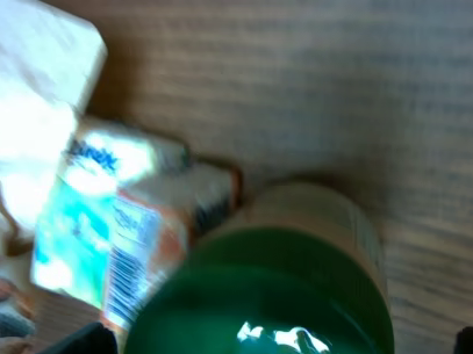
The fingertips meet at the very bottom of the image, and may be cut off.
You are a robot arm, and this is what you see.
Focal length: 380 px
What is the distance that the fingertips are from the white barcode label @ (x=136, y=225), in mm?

57 mm

